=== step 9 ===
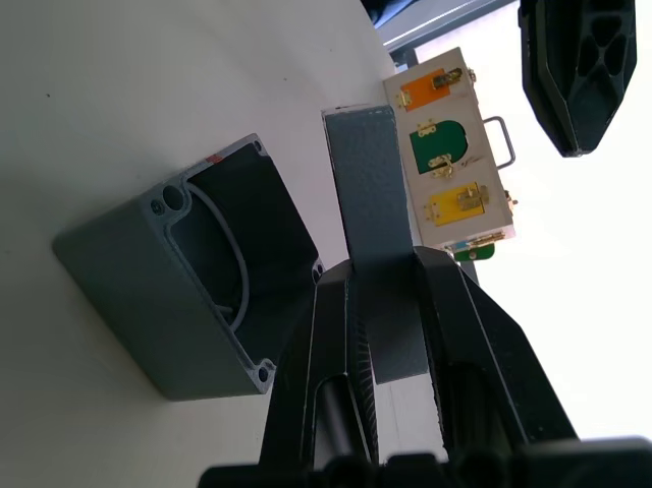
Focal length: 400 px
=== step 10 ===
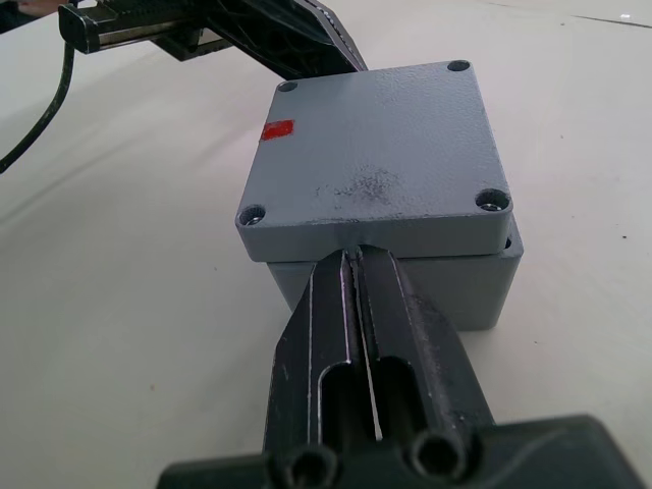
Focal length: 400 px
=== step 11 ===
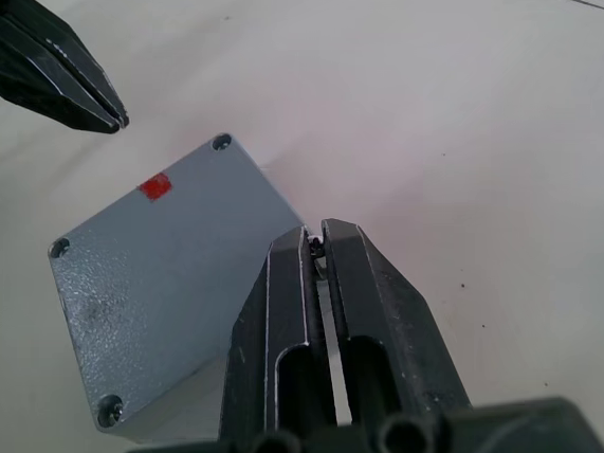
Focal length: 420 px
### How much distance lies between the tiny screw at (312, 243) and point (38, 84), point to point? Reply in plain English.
The distance is about 11.4 cm.

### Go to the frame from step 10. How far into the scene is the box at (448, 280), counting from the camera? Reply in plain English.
Close to 10.7 cm.

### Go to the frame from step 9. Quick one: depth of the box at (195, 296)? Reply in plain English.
It's about 10.8 cm away.

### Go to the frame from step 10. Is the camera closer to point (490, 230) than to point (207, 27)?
Yes

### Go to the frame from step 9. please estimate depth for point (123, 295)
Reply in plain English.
About 11.2 cm from the camera.

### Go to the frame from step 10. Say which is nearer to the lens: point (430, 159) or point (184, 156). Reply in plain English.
Point (430, 159), it seems.

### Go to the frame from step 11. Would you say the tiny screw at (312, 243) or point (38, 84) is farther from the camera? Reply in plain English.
Probably point (38, 84).

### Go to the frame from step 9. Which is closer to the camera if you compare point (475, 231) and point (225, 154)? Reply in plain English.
Looks like point (225, 154).

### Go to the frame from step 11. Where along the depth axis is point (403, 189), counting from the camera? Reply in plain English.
Maybe 17.2 cm.

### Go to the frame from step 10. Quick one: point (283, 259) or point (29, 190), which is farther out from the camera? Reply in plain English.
Point (29, 190) is deeper.

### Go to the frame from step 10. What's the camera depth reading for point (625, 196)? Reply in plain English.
Close to 15.5 cm.

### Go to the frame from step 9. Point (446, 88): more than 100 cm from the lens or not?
No

